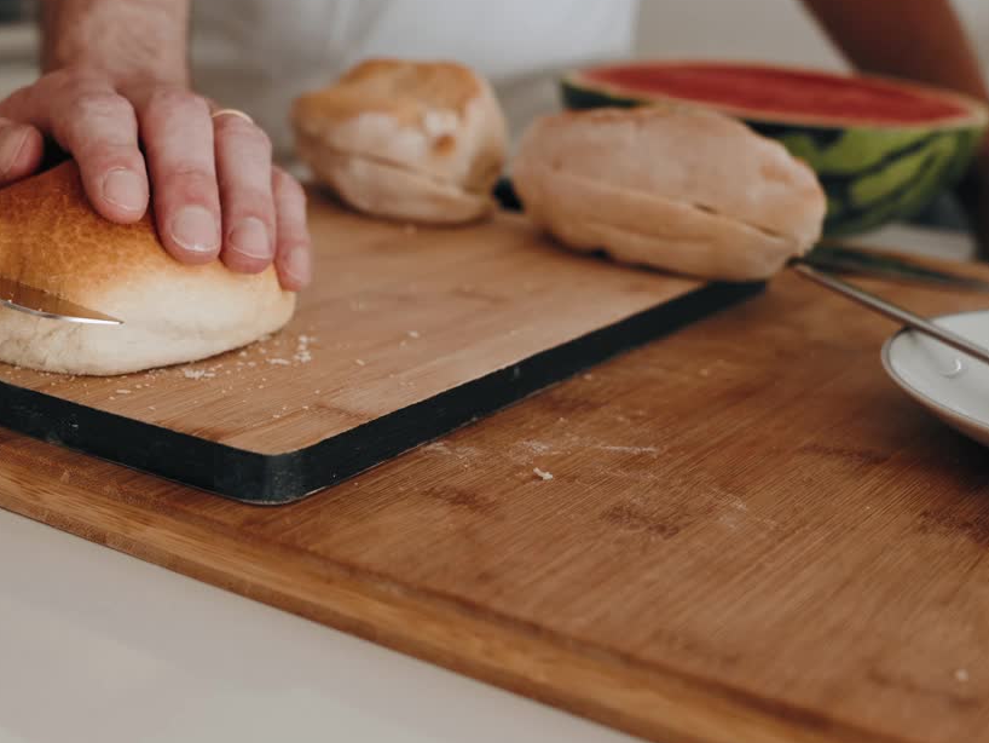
**Question:** Can you measure the watermelon half located at column 819, row 127 to the large wooden cutting board located at column 294, row 385 (cm)? Round it.
**Answer:** ~39 centimeters

**Question:** Of the watermelon half and the large wooden cutting board located at column 294, row 385, which one is farther from the camera?
**Answer:** The watermelon half, I'd say.

**Question:** real length of the watermelon half (cm)? Round it.
**Answer:** Probably 22 centimeters.

